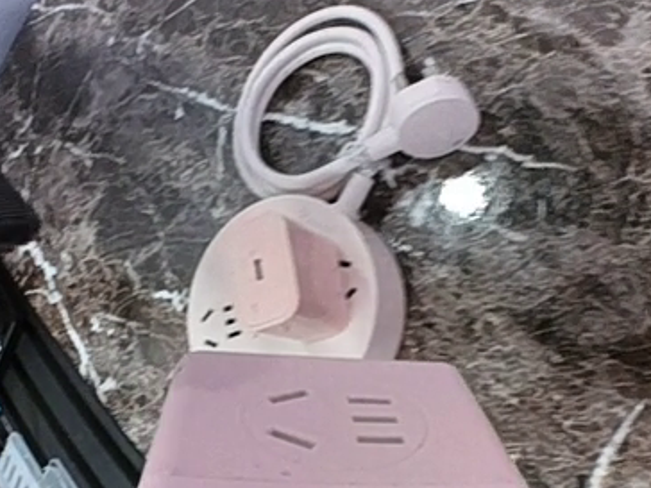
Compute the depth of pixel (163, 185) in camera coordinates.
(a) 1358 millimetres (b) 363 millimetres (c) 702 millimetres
(b) 363 millimetres
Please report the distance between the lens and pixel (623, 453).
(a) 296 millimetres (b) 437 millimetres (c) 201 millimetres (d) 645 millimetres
(c) 201 millimetres
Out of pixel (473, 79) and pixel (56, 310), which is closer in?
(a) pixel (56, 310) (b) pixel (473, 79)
(b) pixel (473, 79)
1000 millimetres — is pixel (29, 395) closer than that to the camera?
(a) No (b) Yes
(b) Yes
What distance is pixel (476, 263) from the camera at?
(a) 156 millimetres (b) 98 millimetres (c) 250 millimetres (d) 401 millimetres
(c) 250 millimetres
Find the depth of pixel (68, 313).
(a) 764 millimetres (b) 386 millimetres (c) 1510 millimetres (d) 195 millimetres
(b) 386 millimetres
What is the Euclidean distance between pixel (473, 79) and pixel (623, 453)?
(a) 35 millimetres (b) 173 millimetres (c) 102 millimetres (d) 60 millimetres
(b) 173 millimetres
